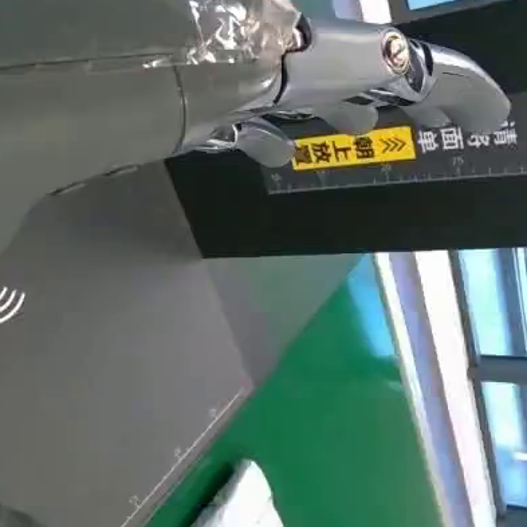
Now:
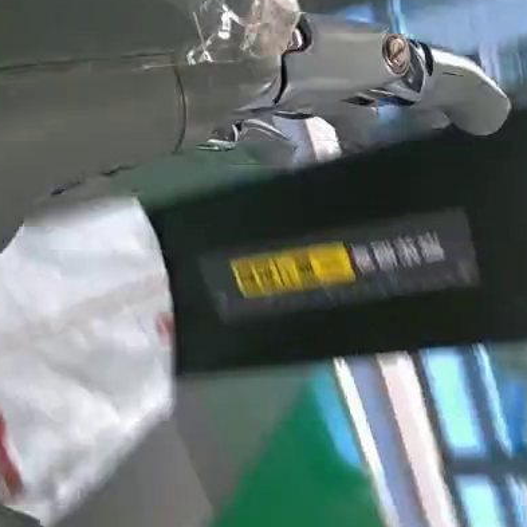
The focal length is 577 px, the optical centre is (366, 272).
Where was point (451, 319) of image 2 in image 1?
[516, 212]
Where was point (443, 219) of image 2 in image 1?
[521, 98]
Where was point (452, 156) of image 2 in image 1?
out of view
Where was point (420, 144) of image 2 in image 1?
[506, 7]
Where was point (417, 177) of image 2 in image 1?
[498, 48]
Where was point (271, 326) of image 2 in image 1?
[321, 206]
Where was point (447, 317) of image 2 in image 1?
[512, 209]
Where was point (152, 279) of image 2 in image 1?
hidden
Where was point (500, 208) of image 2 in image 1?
out of view
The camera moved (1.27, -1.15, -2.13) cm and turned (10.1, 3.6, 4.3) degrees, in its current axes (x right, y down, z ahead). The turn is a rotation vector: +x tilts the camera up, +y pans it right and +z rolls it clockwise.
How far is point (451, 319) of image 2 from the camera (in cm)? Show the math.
Match in image 1: (516, 212)
Lens distortion: small
With the camera's turn undone = (516, 212) rotated by (-10.1, -3.6, -4.3) degrees = (476, 305)
Shift in x = 476 - 451 = 25 px
Pixels from centre = 476 - 366 = 110 px
Depth = (focal length * move right - pixels from centre * move ahead) / shift = (577 * 1.27 - 110 * (-2.13)) / 25 = (732.79 - (-234.3)) / 25 = 967.09 / 25 = 38.7 cm
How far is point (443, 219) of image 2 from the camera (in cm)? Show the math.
Match in image 1: (521, 98)
Lens distortion: small
With the camera's turn undone = (521, 98) rotated by (-10.1, -3.6, -4.3) degrees = (469, 197)
Shift in x = 469 - 443 = 26 px
Pixels from centre = 469 - 366 = 103 px
Depth = (focal length * move right - pixels from centre * move ahead) / shift = (577 * 1.27 - 103 * (-2.13)) / 26 = (732.79 - (-219.39)) / 26 = 952.18 / 26 = 36.6 cm
